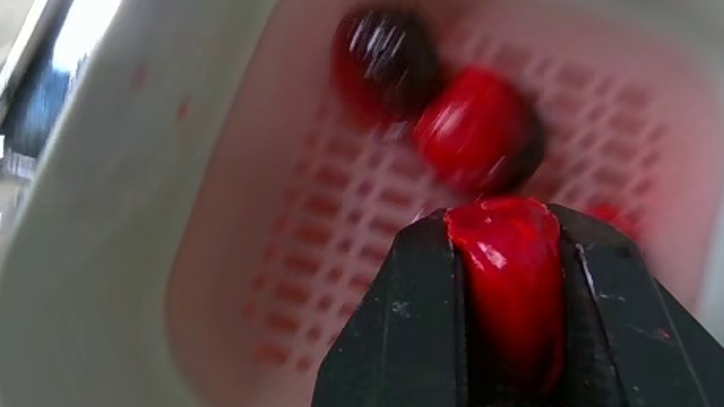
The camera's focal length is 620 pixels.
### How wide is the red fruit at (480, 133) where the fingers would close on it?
about 3.0 cm

